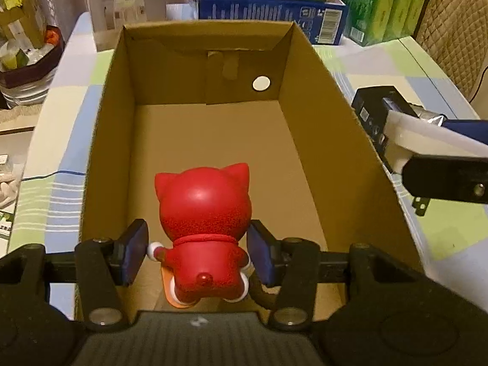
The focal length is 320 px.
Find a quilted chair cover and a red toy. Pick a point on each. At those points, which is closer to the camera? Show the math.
Quilted chair cover: pixel (443, 40), depth ~ 67.1 cm
Red toy: pixel (205, 207), depth ~ 13.2 cm
Depths: 13.2 < 67.1
Answer: red toy
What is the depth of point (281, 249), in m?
0.105
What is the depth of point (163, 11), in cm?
51.3
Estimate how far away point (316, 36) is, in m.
0.542
